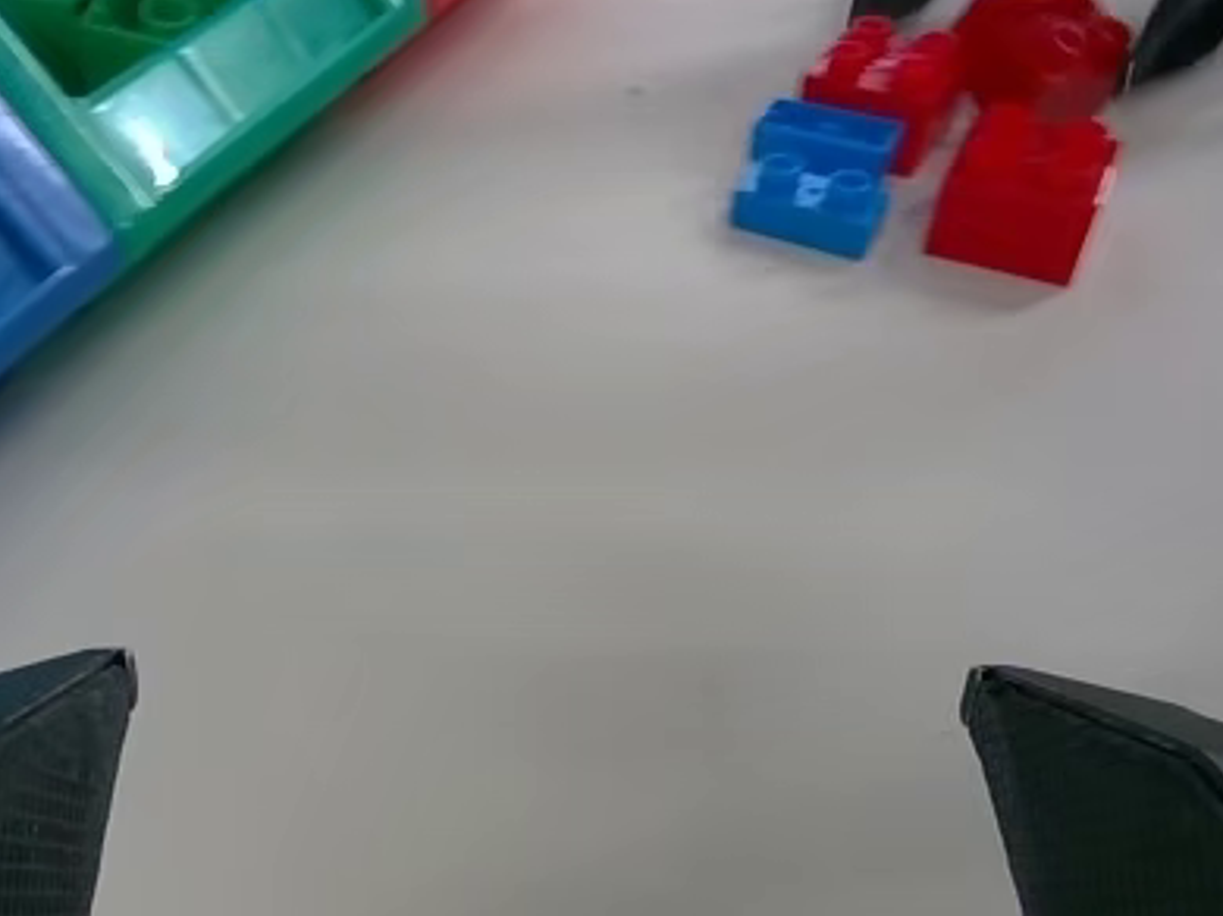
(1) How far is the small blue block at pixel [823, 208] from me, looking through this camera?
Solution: 26.6 cm from the camera.
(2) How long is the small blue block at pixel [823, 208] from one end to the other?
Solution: 3.3 cm or so.
